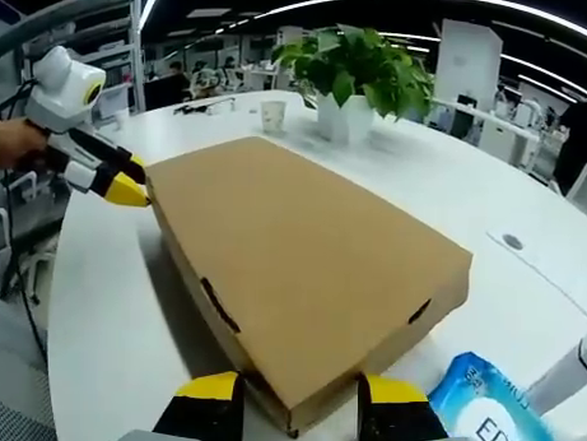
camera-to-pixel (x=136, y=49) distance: 54.7 inches.
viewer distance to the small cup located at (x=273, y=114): 26.4 inches.
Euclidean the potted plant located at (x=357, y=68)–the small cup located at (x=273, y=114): 10.2 inches.
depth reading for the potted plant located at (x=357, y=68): 19.5 inches.
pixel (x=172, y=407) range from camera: 2.7 inches.
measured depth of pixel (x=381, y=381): 3.5 inches.
